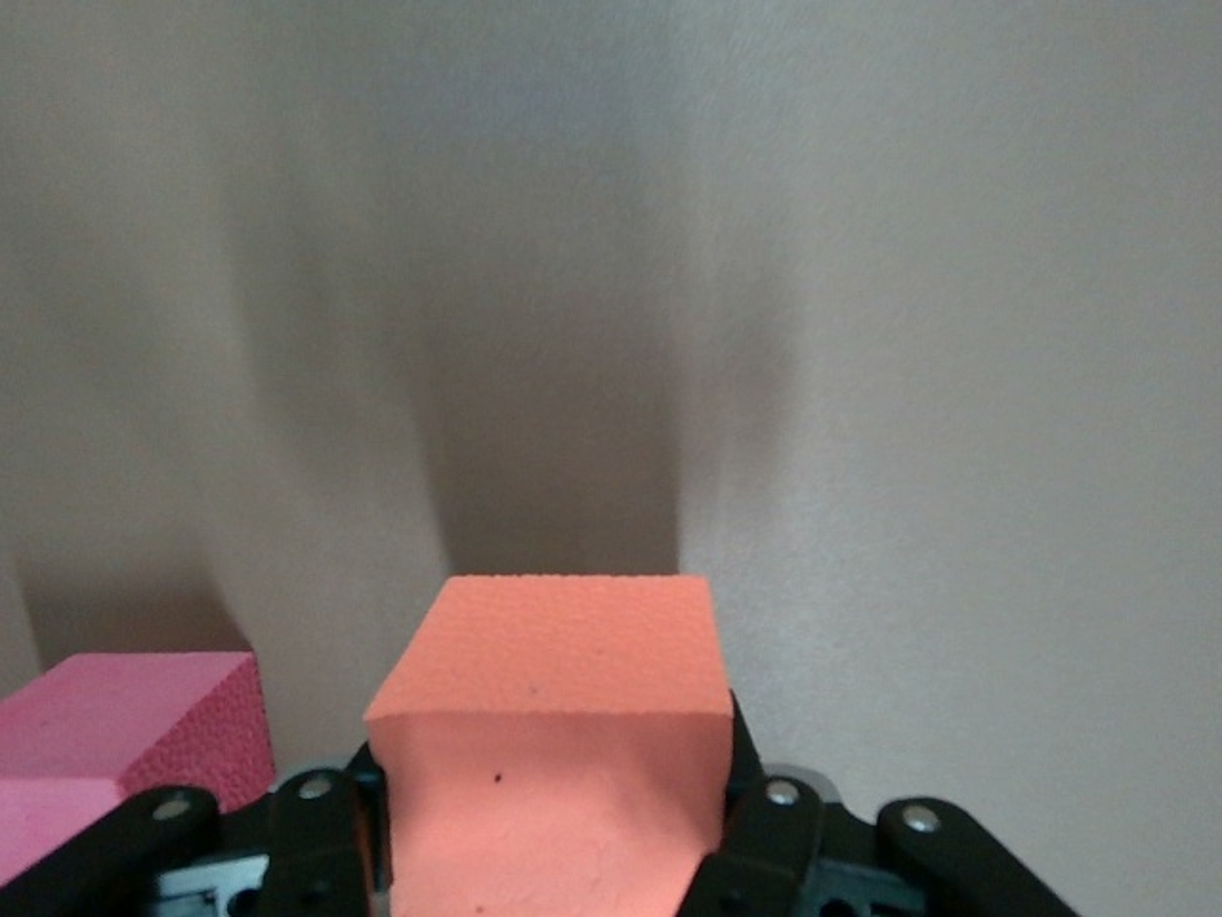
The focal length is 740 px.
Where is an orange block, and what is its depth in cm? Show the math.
Position in the image: (548, 725)
Opposite edges: (371, 746), (730, 746)
Apparent size = 730 − 371 = 359 px
Actual size ≈ 5.7 cm
Distance from the camera = focal length × actual size / apparent size = 740 × 5.7 / 359 = 11.7 cm
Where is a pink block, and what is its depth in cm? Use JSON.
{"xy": [117, 725], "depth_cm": 18.9}
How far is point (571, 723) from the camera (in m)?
0.113
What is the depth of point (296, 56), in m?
0.185
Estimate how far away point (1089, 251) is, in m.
0.183
